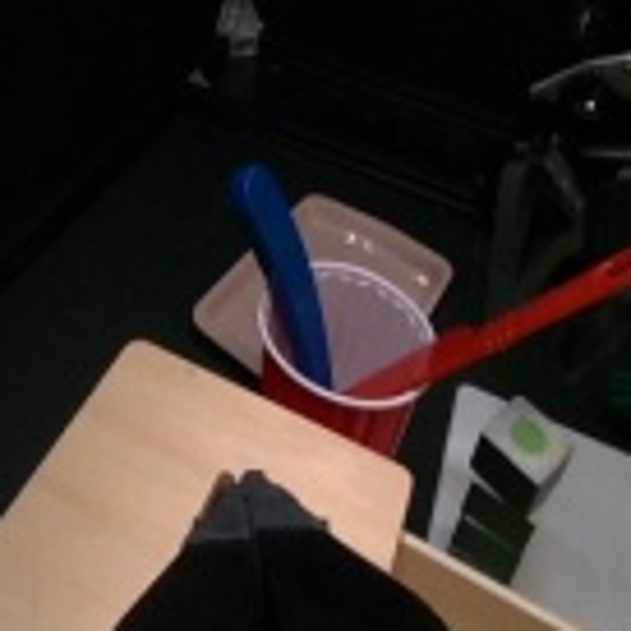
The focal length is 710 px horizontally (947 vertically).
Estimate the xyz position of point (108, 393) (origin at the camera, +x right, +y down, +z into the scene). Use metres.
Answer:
(-0.093, 0.026, 0.311)

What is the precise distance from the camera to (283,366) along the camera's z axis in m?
0.350

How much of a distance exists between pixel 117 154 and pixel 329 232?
199 millimetres

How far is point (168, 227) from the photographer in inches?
23.56

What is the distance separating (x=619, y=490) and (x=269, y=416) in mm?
288

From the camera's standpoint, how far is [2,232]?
52.4cm

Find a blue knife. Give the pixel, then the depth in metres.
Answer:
(274, 260), 0.373 metres

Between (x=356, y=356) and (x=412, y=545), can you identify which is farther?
(x=356, y=356)

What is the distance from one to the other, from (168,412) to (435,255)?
0.374 meters

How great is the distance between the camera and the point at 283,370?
35.0 centimetres

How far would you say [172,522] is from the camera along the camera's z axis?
273mm

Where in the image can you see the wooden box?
(177, 545)

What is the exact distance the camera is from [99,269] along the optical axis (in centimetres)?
54.3

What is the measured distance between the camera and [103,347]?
48.6cm

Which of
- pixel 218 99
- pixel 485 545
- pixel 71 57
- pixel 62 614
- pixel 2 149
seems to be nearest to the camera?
pixel 62 614

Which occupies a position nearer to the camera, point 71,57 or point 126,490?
point 126,490

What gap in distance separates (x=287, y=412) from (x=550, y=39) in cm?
60.2

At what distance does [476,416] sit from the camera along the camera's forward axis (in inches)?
20.39

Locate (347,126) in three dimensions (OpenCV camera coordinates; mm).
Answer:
(31, -148, 783)
